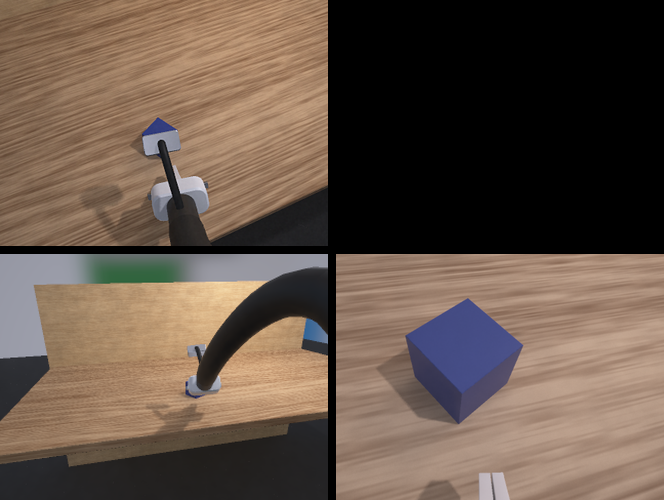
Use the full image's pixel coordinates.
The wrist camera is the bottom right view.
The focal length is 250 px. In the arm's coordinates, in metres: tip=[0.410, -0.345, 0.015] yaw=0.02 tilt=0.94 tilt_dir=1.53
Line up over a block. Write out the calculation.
Block: at (462, 358)
Where the gripper would land if lowered vertically: (481, 490)
Offset right in the image: about -0.016 m
Offset up in the image: about 0.074 m
Image right, in the arm's axes = (cos(yaw), sin(yaw)) = (cos(0.02), sin(0.02)) = (1.000, 0.020)
Image up, in the arm's axes = (-sin(yaw), cos(yaw)) = (-0.020, 1.000)
Move = offset right * image right + offset up * image up = -0.016 * (1.000, 0.020) + 0.074 * (-0.020, 1.000) = (-0.017, 0.074) m
New position = tip + move = (0.410, -0.345) + (-0.017, 0.074) = (0.393, -0.271) m
Distance to move = sqrt((-0.017)^2 + 0.074^2) = 0.076 m
Lined up already (within 0.02 m)? 0.076 >= 0.02, so no
